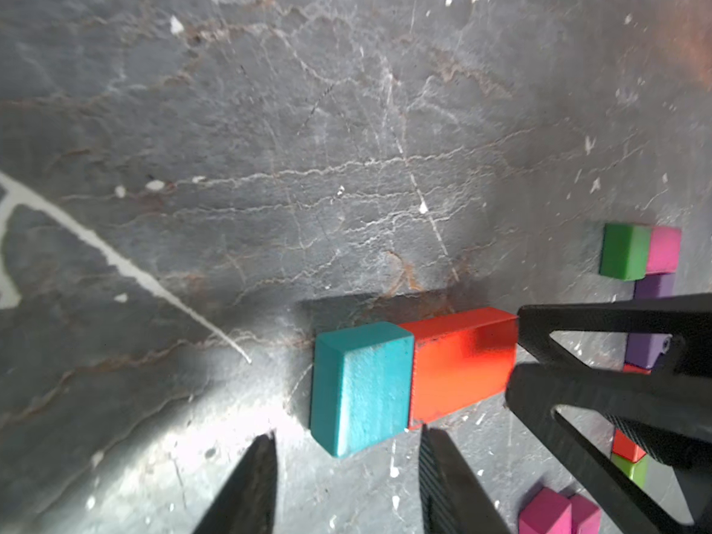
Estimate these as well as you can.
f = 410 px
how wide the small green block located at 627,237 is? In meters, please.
Approximately 0.028m
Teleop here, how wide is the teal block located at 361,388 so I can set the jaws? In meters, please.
Approximately 0.032m
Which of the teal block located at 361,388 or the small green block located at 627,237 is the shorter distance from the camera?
The teal block
